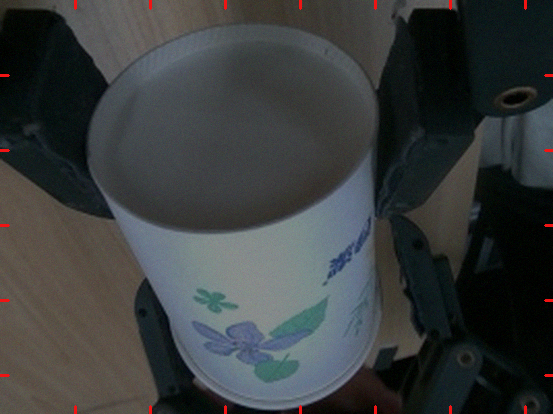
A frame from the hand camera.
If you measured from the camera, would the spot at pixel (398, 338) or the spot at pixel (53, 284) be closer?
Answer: spot at pixel (53, 284)
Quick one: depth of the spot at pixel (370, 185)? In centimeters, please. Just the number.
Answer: 8.0
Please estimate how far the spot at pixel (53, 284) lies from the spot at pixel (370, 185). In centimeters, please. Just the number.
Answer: 29.8
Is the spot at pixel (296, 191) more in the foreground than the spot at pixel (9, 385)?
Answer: yes
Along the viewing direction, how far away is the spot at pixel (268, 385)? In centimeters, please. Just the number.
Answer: 10.8
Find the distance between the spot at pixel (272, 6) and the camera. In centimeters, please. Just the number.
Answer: 21.8
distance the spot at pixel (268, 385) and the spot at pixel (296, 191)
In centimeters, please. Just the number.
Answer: 5.8
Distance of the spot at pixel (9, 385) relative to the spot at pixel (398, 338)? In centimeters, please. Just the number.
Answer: 36.4
